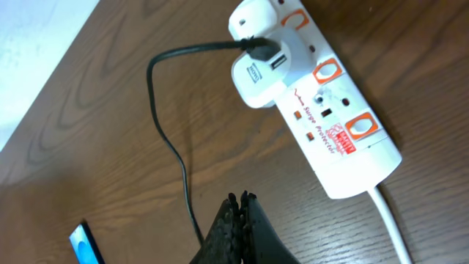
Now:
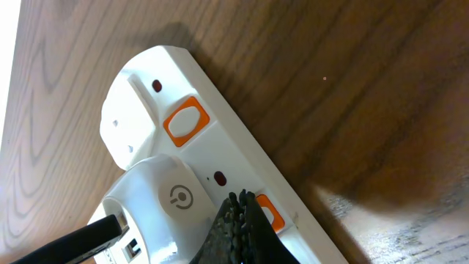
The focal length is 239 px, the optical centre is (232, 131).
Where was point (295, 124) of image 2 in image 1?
[349, 33]
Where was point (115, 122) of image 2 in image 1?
[243, 21]
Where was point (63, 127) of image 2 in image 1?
[153, 43]
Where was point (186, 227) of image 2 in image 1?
[308, 52]
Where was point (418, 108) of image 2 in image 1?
[410, 24]
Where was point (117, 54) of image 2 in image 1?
out of view
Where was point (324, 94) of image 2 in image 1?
[367, 18]
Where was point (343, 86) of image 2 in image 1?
[377, 14]
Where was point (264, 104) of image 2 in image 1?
[333, 23]
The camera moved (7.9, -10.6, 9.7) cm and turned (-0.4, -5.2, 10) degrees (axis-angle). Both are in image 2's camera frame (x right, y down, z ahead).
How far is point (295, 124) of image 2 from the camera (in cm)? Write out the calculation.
In image 1: (349, 33)
Lens distortion: small
With the camera's turn undone = (349, 33) rotated by (0.4, 5.2, -10) degrees = (357, 5)
Shift in y = 5 - 124 = -119 px
Pixels from centre = 5 - 131 = -126 px
Depth = (focal length × move down - pixels from centre × move ahead) / shift = (239 × (-10.6) - (-126) × 9.7) / (-119) = (-2533.4 - (-1222.2)) / (-119) = -1311.2 / (-119) = 11.0 cm
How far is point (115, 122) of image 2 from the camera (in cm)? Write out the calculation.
In image 1: (243, 21)
Lens distortion: small
With the camera's turn undone = (243, 21) rotated by (0.4, 5.2, -10) degrees = (245, 16)
Shift in x = 245 - 115 = 130 px
Pixels from centre = 245 - 232 = 13 px
Depth = (focal length × move right - pixels from centre × move ahead) / shift = (239 × 7.9 - 13 × 9.7) / 130 = (1888.1 - 126.1) / 130 = 1762 / 130 = 13.6 cm
